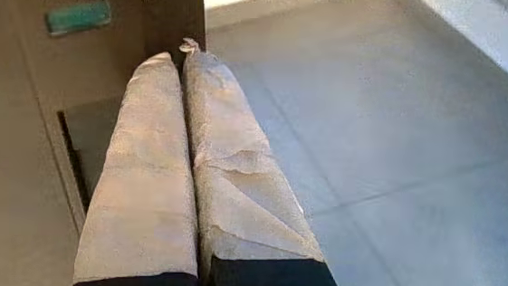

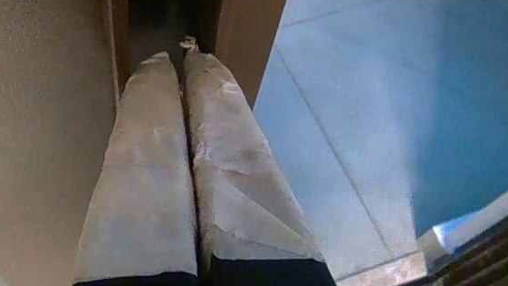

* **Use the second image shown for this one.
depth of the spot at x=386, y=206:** 1.3 m
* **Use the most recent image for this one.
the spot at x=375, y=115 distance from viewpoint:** 1.4 m
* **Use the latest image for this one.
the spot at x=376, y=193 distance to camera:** 1.3 m
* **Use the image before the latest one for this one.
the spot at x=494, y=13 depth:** 1.8 m
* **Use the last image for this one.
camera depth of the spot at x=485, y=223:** 1.1 m
